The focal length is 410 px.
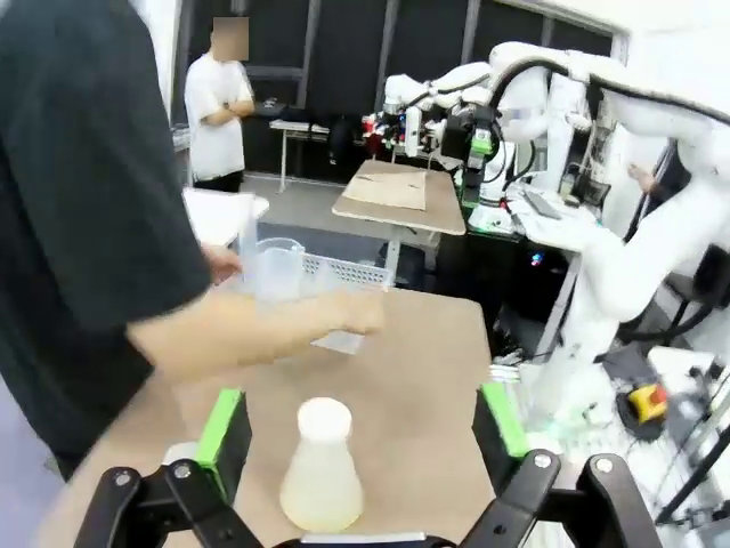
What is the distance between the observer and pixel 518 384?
0.92m

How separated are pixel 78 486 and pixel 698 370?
1330 millimetres

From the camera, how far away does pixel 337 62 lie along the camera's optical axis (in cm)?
430.1

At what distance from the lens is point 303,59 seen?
14.278ft

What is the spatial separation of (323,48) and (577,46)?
2912 mm

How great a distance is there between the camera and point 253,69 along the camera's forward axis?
4.50m

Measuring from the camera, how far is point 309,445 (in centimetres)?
38.4

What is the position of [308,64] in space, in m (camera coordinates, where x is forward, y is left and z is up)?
(4.366, 0.644, 2.542)

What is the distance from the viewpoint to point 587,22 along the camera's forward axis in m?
3.40

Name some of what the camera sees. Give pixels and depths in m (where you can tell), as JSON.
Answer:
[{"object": "flask", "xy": [322, 478], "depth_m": 0.398}, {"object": "clear beaker", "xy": [276, 268]}]

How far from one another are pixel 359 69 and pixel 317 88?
554mm

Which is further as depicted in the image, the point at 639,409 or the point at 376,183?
the point at 376,183

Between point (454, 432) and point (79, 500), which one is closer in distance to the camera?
point (79, 500)

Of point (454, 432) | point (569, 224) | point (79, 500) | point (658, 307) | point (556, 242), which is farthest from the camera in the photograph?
point (658, 307)

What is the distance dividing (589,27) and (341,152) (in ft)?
10.40

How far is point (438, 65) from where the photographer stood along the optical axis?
4.11 metres

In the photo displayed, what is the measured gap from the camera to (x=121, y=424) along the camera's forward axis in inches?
20.66

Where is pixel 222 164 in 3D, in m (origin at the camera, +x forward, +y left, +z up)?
(2.299, 0.837, 0.692)
